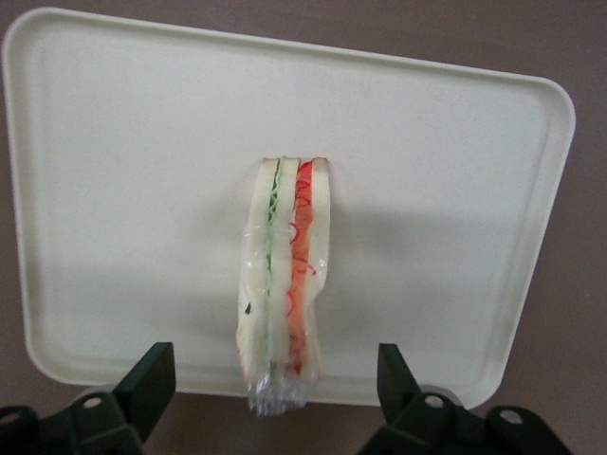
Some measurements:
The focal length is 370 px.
<question>How far do you reckon pixel (x=382, y=64) is from the sandwich at (x=285, y=275)? (in millimeters) Leave out the unit.</question>
<answer>153</answer>
<question>From where the camera is, is pixel (x=534, y=350) the more distant one compared to the cream tray at (x=122, y=190)?</question>
<answer>yes</answer>
<question>Order pixel (x=396, y=190) and the sandwich at (x=285, y=275) by distance to the camera: which is closest?</question>
<answer>sandwich at (x=285, y=275)</answer>
<question>Range to pixel (x=555, y=109)? (in millimeters) Leave out the unit.</question>
<answer>254</answer>
<question>Depth-wise, pixel (x=459, y=307) or pixel (x=382, y=64): which comes first?</question>
<answer>pixel (x=382, y=64)</answer>
<question>How far away from the viewer does pixel (x=47, y=16) sit? (in millimeters) Leave out the unit.</question>
<answer>227</answer>
<question>Tell me the distance from the viewpoint to pixel (x=22, y=261). (in millimeters) Leave out the unit.</question>
<answer>264</answer>
